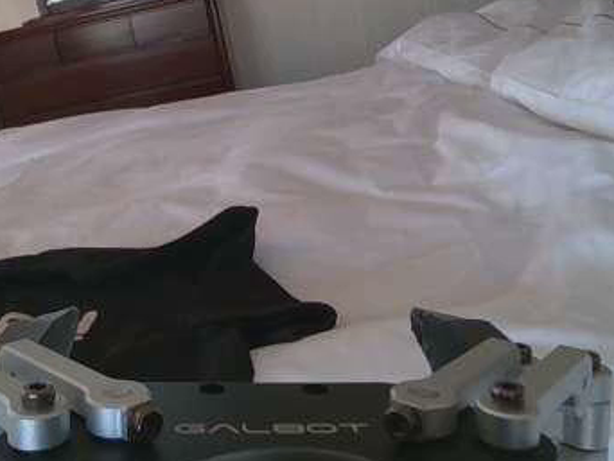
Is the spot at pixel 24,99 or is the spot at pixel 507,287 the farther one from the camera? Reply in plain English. Comparing the spot at pixel 507,287 and the spot at pixel 24,99, the more distant object is the spot at pixel 24,99.
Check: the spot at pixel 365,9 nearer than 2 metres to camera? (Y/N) N
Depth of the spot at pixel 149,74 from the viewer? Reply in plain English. The spot at pixel 149,74 has a depth from the camera of 3.13 metres.
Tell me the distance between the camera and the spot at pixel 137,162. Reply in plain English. The photo places the spot at pixel 137,162 at a depth of 1.15 metres.
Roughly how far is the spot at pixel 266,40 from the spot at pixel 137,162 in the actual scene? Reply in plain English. Between the spot at pixel 266,40 and the spot at pixel 137,162, the distance is 2.61 metres.
